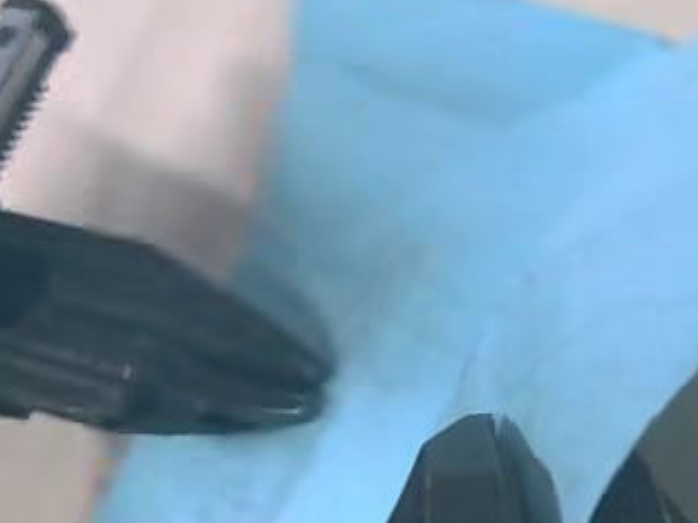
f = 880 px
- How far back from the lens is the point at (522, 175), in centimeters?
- 13.8 centimeters
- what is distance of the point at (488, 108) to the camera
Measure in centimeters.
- 14.9 centimeters
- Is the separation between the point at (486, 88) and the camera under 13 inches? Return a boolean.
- true
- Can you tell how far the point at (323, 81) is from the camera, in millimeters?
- 185 millimeters
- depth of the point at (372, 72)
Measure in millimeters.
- 175 millimeters
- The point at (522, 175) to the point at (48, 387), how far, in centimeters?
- 8.8 centimeters
